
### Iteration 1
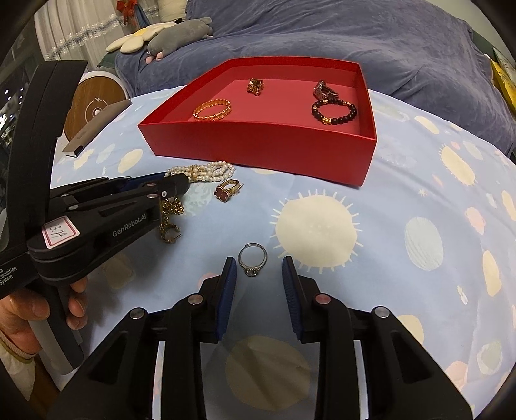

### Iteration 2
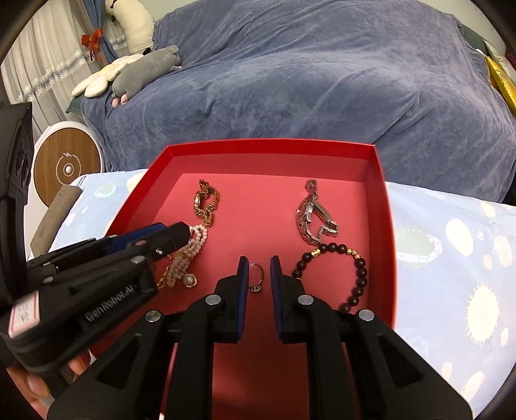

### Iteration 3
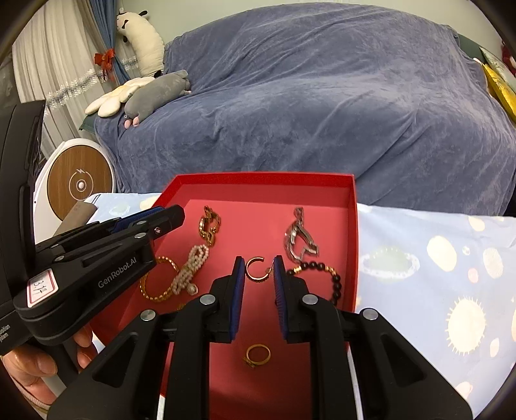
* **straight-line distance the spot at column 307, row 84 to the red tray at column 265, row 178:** 59.4 cm
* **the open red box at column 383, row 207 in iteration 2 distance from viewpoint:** 12.5 cm
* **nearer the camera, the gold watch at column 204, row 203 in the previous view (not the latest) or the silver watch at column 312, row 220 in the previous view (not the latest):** The silver watch
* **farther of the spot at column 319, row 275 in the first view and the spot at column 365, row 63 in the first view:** The spot at column 365, row 63 in the first view
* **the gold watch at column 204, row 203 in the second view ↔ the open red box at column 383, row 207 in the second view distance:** 17.6 cm
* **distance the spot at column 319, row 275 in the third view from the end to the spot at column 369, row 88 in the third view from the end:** 72.3 cm
